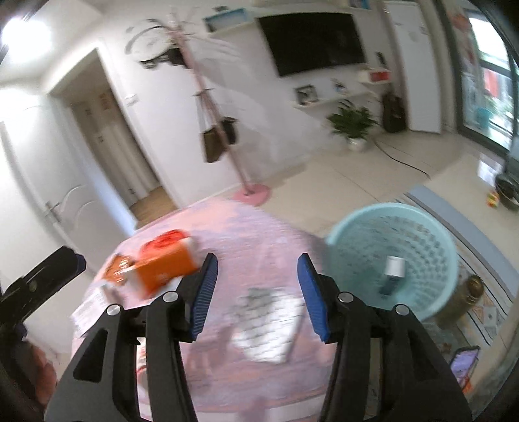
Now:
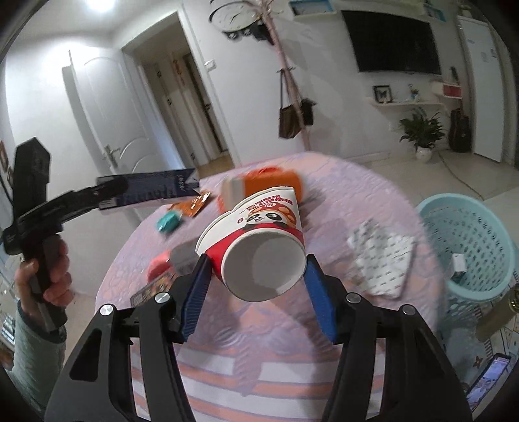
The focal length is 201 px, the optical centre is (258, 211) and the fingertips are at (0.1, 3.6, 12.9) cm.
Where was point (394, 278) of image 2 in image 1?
[279, 345]
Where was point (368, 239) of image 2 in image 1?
[251, 310]
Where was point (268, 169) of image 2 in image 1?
[167, 236]
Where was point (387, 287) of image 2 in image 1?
[270, 355]
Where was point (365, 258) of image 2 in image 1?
[247, 329]
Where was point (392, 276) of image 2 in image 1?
[276, 342]
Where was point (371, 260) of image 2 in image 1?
[254, 329]
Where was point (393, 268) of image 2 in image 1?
[277, 335]
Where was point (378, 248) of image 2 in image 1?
[262, 316]
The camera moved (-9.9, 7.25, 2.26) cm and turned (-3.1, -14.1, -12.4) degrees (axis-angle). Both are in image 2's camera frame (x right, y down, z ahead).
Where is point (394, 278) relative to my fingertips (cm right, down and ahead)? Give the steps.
In image 1: (279, 345)
Lens distortion: too large to triangulate
Depth by eye: about 15.4 cm
Right of the camera: about 13.2 cm
Down from the camera: about 6.6 cm
From the fingertips = (right, down, depth) - fingertips = (13.2, 6.6, 15.4) - (0.1, 3.6, 12.9) = (13.1, 3.0, 2.5) cm
Between the fingers? no
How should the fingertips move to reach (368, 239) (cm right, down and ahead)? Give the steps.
In image 1: (251, 310)
Lens distortion: too large to triangulate
Depth by eye: about 19.2 cm
Right of the camera: about 11.8 cm
Down from the camera: about 3.1 cm
From the fingertips = (right, down, depth) - fingertips = (11.8, 3.1, 19.2) - (0.1, 3.6, 12.9) = (11.7, -0.5, 6.3) cm
Between the fingers? no
